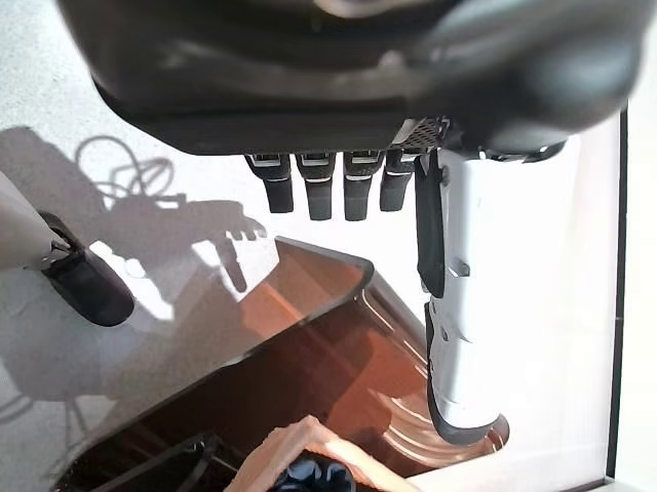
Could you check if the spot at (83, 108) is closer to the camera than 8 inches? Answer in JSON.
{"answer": false}

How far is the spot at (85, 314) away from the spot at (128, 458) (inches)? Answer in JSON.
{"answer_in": 7.4}

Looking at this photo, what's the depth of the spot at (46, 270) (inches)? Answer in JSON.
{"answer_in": 15.3}

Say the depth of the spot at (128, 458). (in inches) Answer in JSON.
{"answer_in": 16.1}

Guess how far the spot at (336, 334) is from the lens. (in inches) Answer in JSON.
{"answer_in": 11.0}

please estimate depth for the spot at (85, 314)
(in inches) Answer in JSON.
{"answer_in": 16.6}

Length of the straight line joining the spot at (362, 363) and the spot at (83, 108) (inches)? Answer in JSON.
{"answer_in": 19.6}

